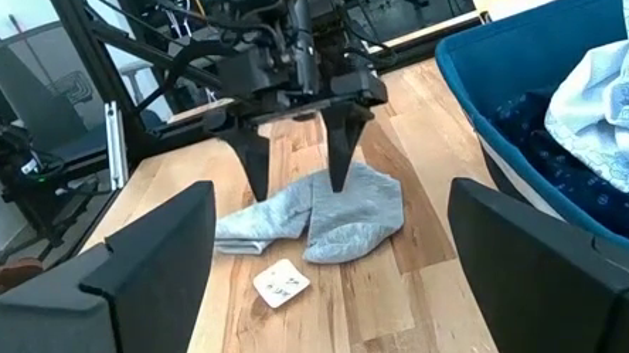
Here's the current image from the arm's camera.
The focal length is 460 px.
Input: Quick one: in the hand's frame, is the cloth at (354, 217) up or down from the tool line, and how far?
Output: down 16.3 centimeters
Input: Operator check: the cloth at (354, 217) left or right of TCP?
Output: right
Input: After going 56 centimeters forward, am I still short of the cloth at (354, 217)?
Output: nope
